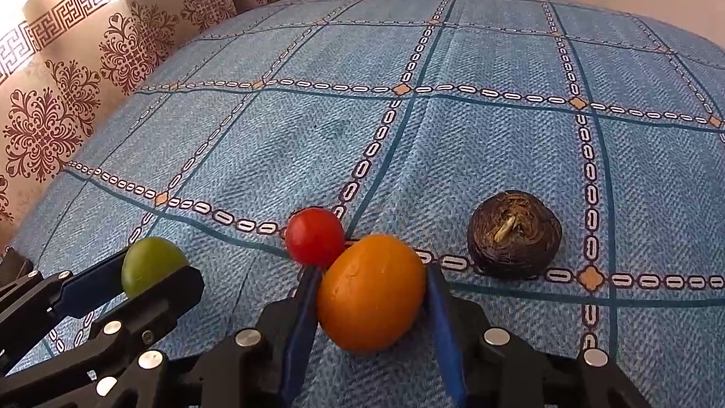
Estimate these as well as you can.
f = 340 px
- What's the actual width across the orange at (x=370, y=294)? (in centimeters)
= 4.2
- How far away from the viewer does the orange at (x=370, y=294) sit? (in centimeters)
= 10.3
- How far from the red tomato at (x=313, y=235) is the orange at (x=370, y=294)? (in centimeters)
= 4.7
